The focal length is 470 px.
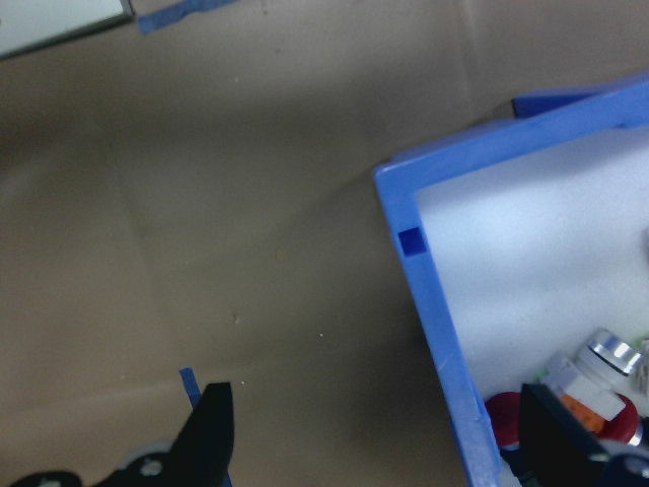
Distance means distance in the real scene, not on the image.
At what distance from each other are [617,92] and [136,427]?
1.214ft

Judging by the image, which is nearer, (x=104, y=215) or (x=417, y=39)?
(x=417, y=39)

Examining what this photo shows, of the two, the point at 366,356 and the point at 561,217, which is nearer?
the point at 561,217

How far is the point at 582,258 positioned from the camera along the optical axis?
294mm

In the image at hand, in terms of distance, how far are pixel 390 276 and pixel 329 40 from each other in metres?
0.155

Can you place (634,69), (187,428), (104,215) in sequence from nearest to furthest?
(187,428) → (634,69) → (104,215)

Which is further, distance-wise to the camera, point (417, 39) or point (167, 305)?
point (167, 305)

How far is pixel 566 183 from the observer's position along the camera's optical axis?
11.23 inches

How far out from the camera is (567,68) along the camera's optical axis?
282 millimetres

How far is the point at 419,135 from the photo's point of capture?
296mm

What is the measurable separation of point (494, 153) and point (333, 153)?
14.6cm

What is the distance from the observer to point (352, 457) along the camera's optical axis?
359mm

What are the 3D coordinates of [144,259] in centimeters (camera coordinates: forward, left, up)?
(32.3, 12.7, -1.0)

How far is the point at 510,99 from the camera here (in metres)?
0.288

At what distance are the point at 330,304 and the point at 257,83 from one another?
15.3 cm

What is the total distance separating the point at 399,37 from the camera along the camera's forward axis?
282 mm

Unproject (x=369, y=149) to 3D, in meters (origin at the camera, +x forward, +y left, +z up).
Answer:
(0.299, -0.026, 0.060)

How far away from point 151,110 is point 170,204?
0.061 m

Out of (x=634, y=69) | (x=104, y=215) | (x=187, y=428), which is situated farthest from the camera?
(x=104, y=215)

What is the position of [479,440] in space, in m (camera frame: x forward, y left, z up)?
(0.200, -0.064, -0.084)

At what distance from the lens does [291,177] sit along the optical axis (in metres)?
0.306

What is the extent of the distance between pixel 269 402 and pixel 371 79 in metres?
0.237

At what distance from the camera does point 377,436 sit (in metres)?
0.353
